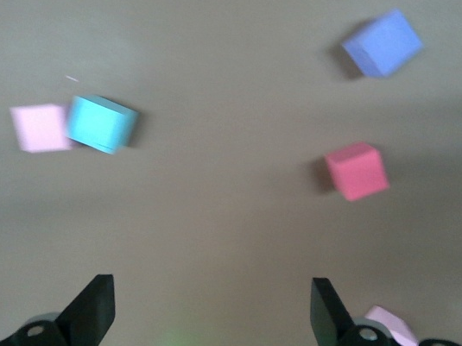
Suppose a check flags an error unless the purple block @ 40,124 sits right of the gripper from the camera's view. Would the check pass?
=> no
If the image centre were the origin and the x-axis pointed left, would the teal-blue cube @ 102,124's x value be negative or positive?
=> positive
